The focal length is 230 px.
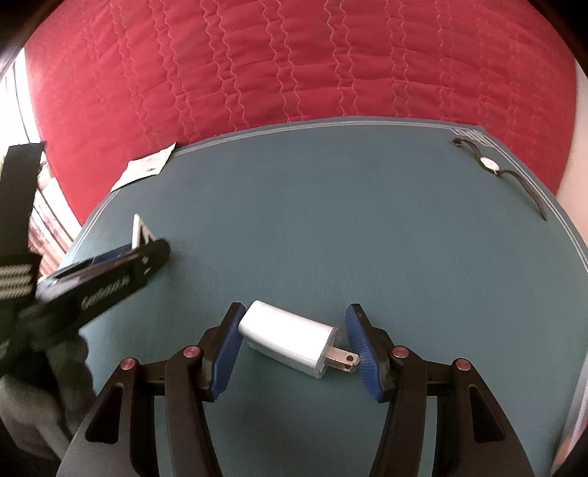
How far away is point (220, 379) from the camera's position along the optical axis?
72 mm

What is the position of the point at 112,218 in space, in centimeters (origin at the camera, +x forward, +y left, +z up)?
(26.3, 28.1, 4.5)

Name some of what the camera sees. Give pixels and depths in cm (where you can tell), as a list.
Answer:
- dark strap [525,186]
- mat [331,220]: 18.1 cm

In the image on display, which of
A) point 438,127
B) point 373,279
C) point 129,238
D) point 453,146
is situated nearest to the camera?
point 373,279

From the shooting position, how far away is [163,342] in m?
0.130

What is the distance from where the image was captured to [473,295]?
0.115 m

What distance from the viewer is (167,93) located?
302 millimetres

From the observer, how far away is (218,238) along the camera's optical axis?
0.617ft

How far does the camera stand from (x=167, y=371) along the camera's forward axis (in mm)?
62

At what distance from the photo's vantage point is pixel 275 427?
8.9cm

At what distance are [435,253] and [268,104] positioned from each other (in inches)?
13.81

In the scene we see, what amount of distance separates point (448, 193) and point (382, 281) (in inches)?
5.07

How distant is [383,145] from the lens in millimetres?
258

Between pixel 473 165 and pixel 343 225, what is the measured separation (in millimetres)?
213

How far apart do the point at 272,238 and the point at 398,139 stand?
0.233 metres

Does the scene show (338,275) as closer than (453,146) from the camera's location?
Yes

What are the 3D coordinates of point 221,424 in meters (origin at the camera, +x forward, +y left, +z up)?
(0.092, 0.040, -0.098)
